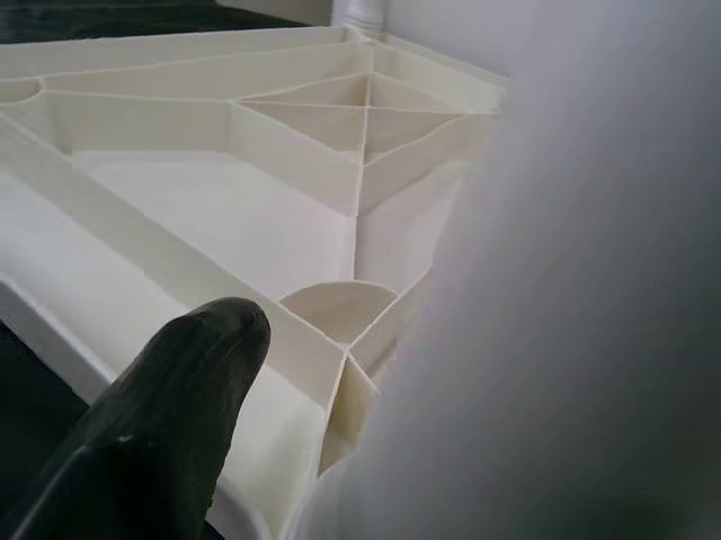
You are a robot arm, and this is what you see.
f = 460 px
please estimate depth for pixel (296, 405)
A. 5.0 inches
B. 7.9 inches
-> A.
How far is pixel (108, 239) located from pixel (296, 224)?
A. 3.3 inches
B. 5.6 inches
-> A.
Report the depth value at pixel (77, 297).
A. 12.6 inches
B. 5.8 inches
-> B.
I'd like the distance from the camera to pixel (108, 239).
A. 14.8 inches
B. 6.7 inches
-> B.
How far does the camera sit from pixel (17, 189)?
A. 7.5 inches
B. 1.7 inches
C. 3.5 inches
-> A.
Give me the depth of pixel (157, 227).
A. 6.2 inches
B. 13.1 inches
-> A.
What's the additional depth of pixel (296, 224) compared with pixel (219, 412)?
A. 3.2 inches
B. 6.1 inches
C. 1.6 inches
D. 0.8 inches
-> B.
